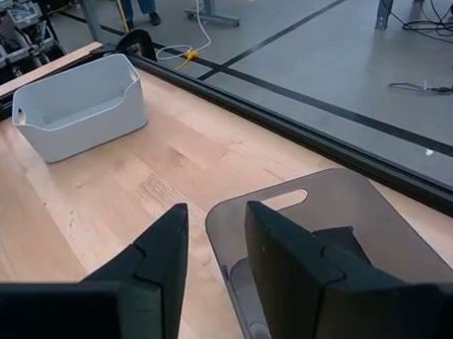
[request] Say the depth of the white bin at 77,109. Give it in cm. Digits only.
[reply] 60.0
[request] Would a ruler show the white bin at 77,109 as wider than 33 centimetres?
[reply] no
